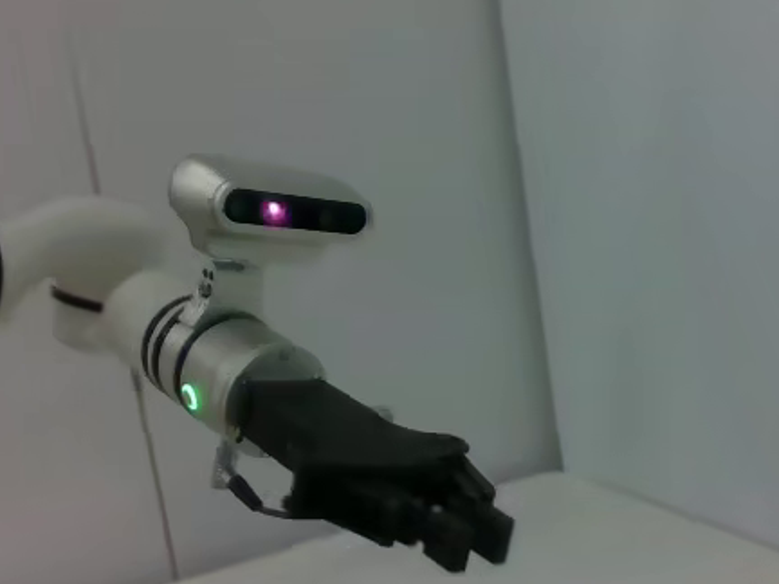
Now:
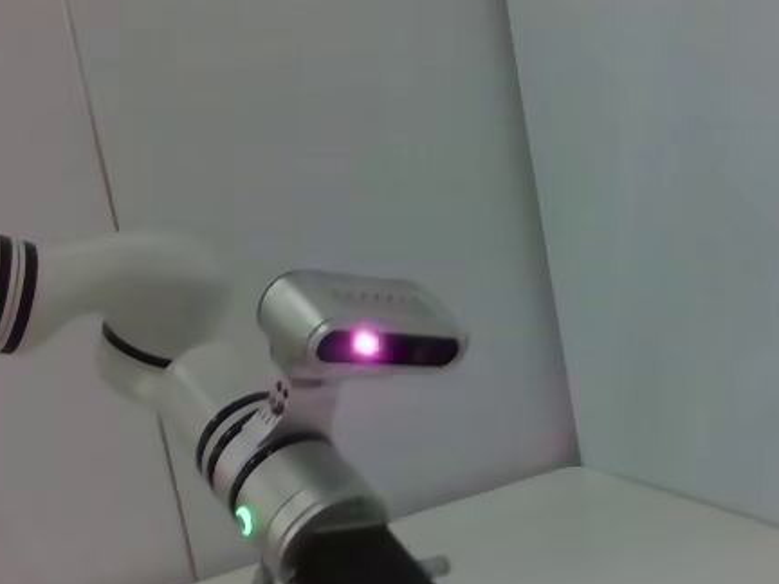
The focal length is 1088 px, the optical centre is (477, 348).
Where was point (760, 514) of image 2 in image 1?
[736, 524]
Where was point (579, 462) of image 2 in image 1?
[561, 467]
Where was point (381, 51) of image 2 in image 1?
[370, 53]
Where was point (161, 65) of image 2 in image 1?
[148, 65]
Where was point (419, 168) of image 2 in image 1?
[405, 171]
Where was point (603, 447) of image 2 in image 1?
[583, 451]
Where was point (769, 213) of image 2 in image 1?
[750, 229]
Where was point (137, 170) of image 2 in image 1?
[123, 169]
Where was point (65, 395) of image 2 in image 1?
[47, 393]
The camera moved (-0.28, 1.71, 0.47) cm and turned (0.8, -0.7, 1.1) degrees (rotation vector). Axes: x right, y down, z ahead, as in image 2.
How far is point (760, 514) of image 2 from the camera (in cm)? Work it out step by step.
Match in image 1: (736, 524)
Lens distortion: small
With the camera's turn undone = (736, 524) rotated by (-0.8, 0.7, -1.1) degrees = (754, 535)
Disparity in y = 535 - 514 = 21 px
Pixels from centre = 535 - 348 = 187 px
Depth = (focal length * move down - pixels from centre * move ahead) / disparity = (1088 * 1.71 - 187 * 0.47) / 21 = (1860.48 - 87.89) / 21 = 1772.59 / 21 = 84.4 cm
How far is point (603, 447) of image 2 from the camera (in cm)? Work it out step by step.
Match in image 1: (583, 451)
Lens distortion: small
With the camera's turn undone = (583, 451) rotated by (-0.8, 0.7, -1.1) degrees = (599, 464)
Disparity in y = 464 - 447 = 17 px
Pixels from centre = 464 - 348 = 116 px
Depth = (focal length * move down - pixels from centre * move ahead) / disparity = (1088 * 1.71 - 116 * 0.47) / 17 = (1860.48 - 54.52) / 17 = 1805.96 / 17 = 106.2 cm
